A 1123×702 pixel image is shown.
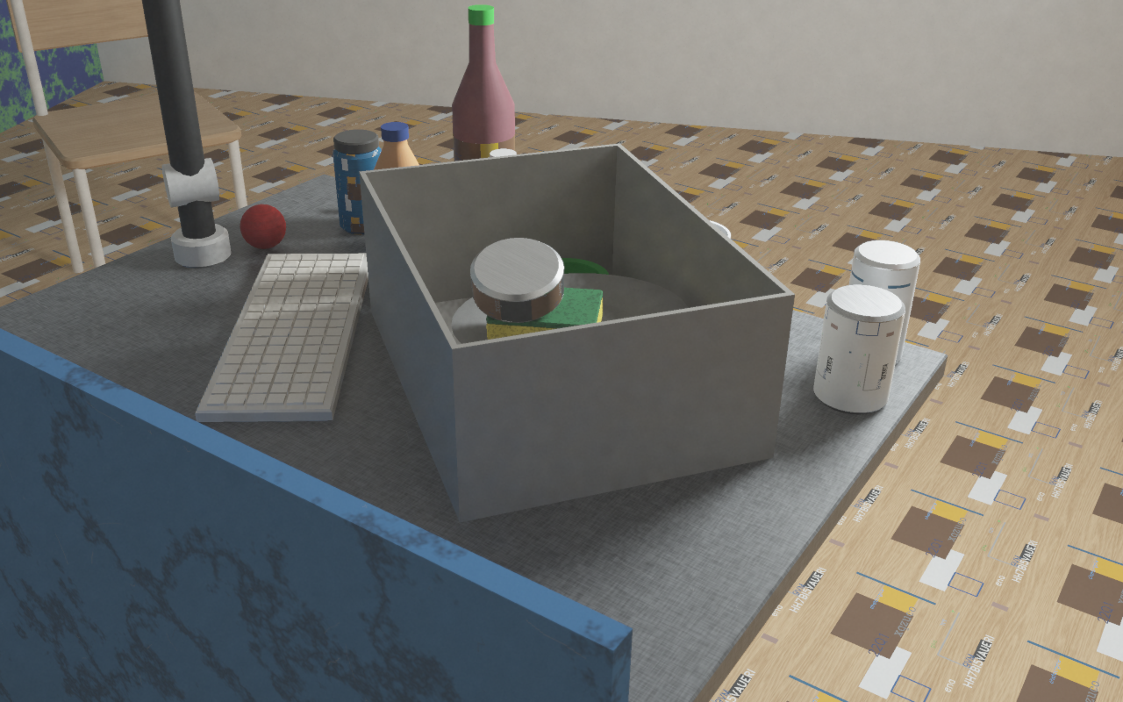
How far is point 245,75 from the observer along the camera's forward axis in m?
4.603

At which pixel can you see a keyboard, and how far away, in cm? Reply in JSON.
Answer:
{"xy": [289, 341], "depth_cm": 116.1}

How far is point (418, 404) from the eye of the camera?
40.84 inches

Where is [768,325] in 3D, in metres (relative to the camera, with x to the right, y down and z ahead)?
(0.177, -0.021, 0.940)

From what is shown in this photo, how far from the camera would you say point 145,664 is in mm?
944

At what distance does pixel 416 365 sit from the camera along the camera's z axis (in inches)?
40.04

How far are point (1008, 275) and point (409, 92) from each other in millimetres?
2476

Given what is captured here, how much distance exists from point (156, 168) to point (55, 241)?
24.73 inches

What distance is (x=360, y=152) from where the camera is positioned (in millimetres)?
1384

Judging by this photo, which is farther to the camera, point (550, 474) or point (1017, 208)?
point (1017, 208)

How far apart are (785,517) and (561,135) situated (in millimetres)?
3402

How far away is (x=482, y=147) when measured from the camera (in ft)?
4.310

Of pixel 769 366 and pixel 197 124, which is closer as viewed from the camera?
pixel 769 366

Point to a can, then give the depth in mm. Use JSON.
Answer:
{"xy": [517, 280], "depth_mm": 980}

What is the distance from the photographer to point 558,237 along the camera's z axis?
4.217ft

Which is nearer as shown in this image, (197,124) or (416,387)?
(416,387)

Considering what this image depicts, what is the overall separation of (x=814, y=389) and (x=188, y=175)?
2.514 ft

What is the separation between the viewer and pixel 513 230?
4.138ft

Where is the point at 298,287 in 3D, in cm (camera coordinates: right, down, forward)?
(-30.5, -7.4, 127.2)
